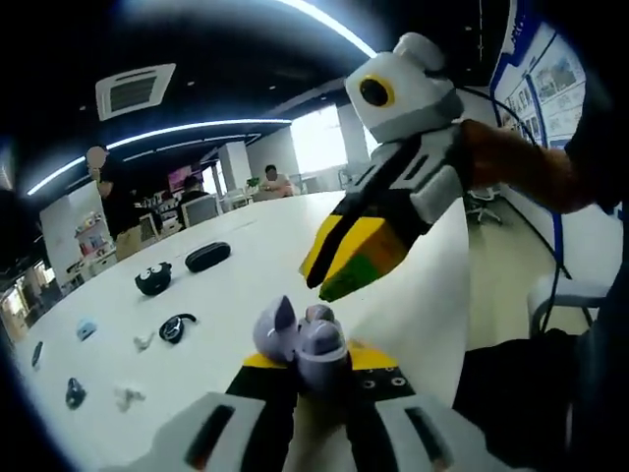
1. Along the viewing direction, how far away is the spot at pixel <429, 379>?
The depth is 0.087 m.
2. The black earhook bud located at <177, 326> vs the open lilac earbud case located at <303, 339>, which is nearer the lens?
The open lilac earbud case, it seems.
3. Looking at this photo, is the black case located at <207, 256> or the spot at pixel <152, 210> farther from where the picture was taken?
The spot at pixel <152, 210> is the farther one.
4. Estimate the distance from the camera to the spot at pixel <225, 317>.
0.181 m from the camera.
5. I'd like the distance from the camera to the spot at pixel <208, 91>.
The depth is 2.254 m.
